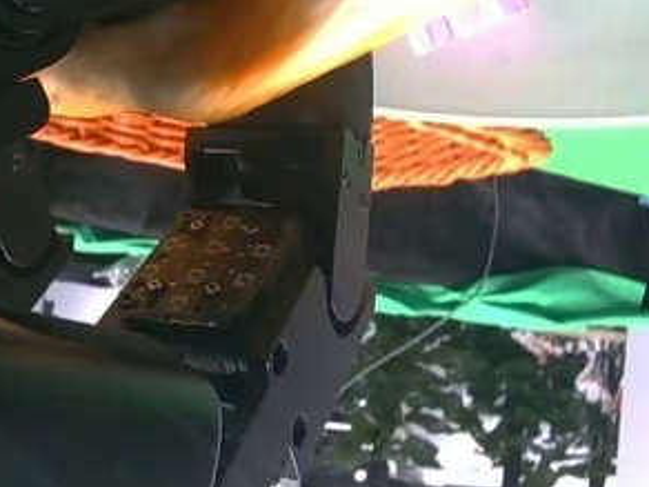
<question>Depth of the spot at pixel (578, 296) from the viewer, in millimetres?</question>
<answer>Approximately 1134 millimetres.</answer>
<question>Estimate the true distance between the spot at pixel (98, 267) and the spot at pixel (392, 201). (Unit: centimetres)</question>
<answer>Approximately 39.1 centimetres.</answer>
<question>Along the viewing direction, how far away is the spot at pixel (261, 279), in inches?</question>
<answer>Approximately 4.1 inches.</answer>
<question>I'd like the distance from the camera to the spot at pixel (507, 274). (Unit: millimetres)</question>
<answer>Approximately 1089 millimetres.</answer>
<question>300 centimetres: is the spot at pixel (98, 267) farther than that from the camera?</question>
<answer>Nope.</answer>
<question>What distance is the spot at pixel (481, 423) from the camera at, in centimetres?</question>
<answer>Approximately 472.2 centimetres.</answer>
